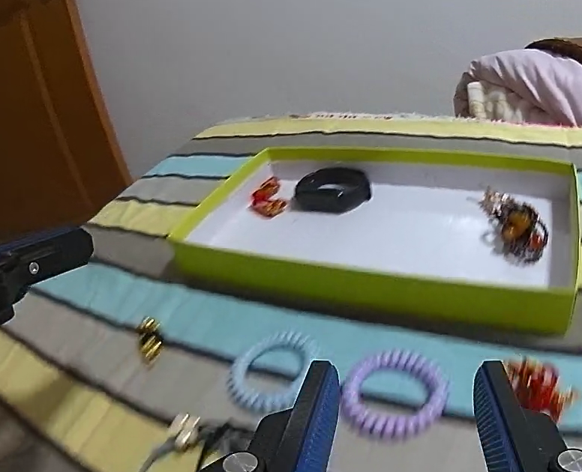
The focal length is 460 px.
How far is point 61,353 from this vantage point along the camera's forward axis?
320 mm

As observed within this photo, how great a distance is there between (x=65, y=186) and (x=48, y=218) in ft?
0.476

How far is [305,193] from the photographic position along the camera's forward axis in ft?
1.248

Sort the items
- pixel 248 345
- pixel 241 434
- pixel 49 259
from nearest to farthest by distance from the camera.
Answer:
pixel 49 259 < pixel 241 434 < pixel 248 345

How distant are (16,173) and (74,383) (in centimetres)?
114.3

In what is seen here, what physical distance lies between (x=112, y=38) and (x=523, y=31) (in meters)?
1.308

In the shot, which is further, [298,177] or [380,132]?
[380,132]

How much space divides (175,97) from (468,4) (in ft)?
3.131

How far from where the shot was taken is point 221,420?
238 mm

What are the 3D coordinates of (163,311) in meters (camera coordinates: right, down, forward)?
(-0.095, 0.053, 0.329)

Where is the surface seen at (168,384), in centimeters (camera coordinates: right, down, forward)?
(-8.0, 8.9, 27.0)

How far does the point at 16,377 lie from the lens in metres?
0.310

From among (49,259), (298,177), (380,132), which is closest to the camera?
(49,259)

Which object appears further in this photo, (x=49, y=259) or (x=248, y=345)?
(x=248, y=345)

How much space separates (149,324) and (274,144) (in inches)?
11.36

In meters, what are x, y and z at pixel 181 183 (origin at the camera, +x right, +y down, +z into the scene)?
(-0.124, -0.058, 0.506)

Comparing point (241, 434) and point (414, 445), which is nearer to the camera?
point (414, 445)

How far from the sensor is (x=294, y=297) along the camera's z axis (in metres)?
0.304

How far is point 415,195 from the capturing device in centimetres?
36.8

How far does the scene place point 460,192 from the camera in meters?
0.358

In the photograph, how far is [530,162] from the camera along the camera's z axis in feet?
1.052

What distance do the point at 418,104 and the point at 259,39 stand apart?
0.549 metres

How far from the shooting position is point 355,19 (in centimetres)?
126.9
